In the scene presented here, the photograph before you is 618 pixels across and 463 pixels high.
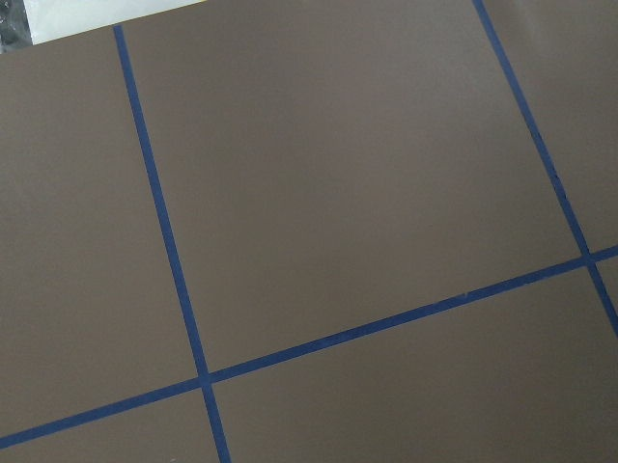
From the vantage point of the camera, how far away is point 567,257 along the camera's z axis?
0.454m

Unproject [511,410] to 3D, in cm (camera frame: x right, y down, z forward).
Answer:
(19.1, 16.7, 42.3)

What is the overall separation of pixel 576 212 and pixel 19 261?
565mm

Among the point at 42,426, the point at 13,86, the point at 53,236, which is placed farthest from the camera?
the point at 13,86

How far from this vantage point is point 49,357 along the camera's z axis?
1.395ft

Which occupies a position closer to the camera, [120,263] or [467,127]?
[120,263]

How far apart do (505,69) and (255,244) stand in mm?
334

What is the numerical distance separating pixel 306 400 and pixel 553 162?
353mm

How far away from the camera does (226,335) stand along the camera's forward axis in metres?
0.433

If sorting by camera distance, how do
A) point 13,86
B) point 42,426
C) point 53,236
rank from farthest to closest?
1. point 13,86
2. point 53,236
3. point 42,426

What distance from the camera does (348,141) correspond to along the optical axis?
0.474 metres

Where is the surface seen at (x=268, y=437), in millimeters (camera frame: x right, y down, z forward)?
(-37, 188, 415)

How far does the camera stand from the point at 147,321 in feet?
1.422

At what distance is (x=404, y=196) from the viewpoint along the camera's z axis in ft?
1.520

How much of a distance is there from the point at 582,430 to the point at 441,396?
0.136 metres

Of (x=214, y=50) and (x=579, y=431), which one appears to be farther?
(x=214, y=50)

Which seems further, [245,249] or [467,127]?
[467,127]

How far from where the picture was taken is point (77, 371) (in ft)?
1.389

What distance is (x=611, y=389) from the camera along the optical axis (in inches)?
16.88

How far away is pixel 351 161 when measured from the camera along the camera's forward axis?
46.9cm

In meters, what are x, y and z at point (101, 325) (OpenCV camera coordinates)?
(-0.200, 0.088, 0.432)

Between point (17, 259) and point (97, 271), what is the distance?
0.080 m

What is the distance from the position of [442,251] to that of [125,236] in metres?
0.319
